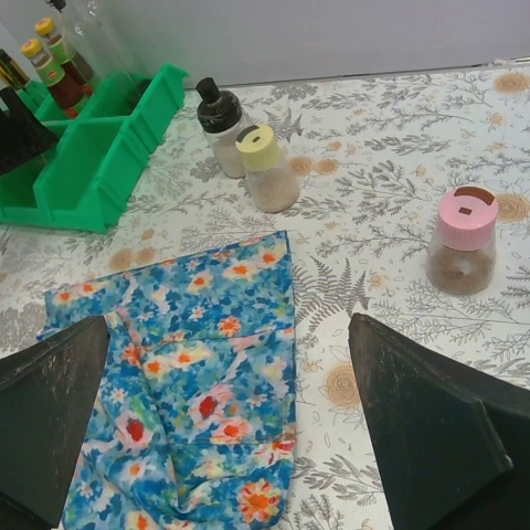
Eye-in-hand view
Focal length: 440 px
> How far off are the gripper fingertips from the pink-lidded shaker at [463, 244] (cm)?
31.0 centimetres.
